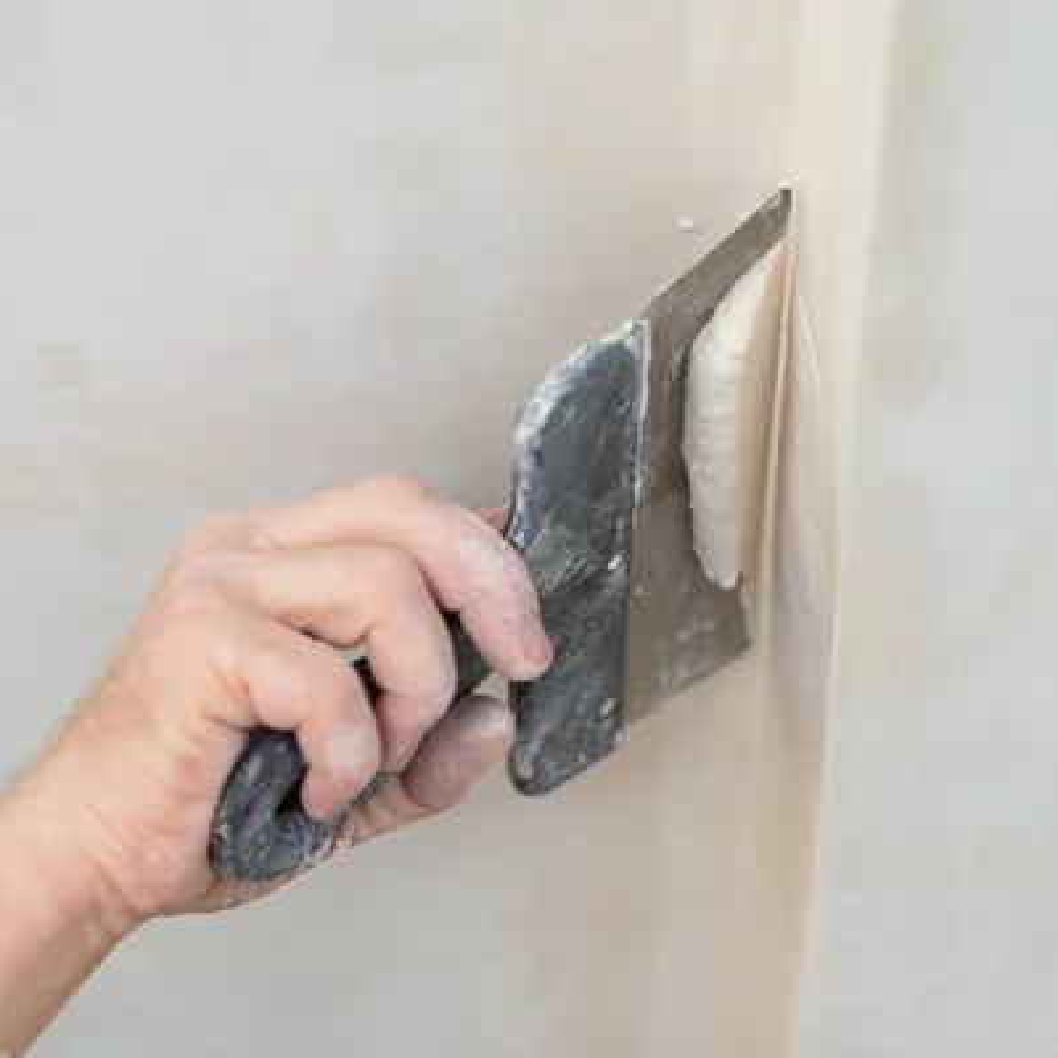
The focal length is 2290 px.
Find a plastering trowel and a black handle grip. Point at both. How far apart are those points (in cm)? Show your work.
Plastering trowel: pixel (601, 538), depth ≈ 70.4 cm
Black handle grip: pixel (276, 789), depth ≈ 65.9 cm
Gap across the image ≈ 11.7 cm
Depth gap = 70.4 − 65.9 = 4.5 cm
Total distance = √(gap across the image² + depth gap²) = √(11.7² + 4.5²) = 12.5 cm
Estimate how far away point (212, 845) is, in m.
0.664
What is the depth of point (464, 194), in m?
0.700
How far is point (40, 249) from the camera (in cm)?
69.0
